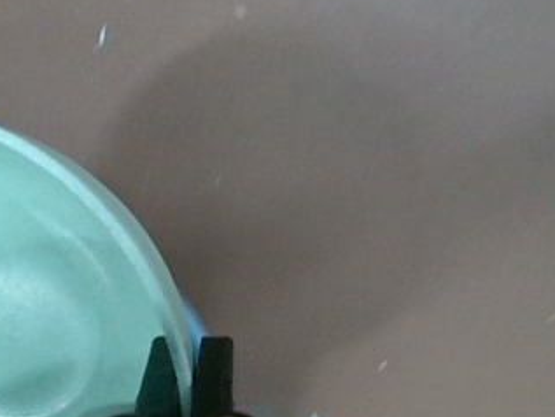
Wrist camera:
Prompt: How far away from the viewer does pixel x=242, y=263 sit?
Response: Looks like 11.5 in.

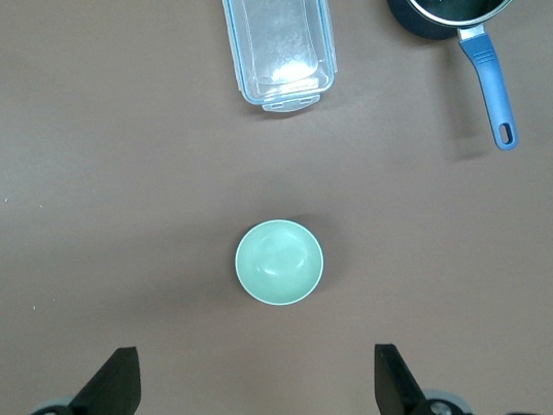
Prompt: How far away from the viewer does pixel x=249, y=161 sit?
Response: Looks like 25.1 in.

